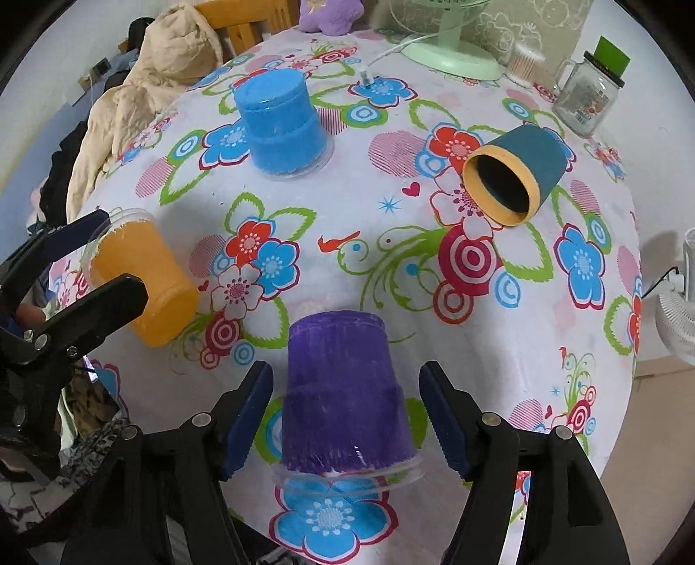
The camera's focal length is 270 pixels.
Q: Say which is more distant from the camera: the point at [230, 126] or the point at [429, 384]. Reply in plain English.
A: The point at [230, 126] is more distant.
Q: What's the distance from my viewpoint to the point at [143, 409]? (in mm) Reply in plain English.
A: The point at [143, 409] sits about 158 millimeters away.
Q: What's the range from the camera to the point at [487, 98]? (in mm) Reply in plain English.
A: The camera is 242 millimeters from the point at [487, 98].
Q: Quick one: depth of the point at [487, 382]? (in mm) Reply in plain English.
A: 156 millimeters or so.
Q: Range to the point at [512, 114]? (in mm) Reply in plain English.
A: The point at [512, 114] sits about 233 millimeters away.
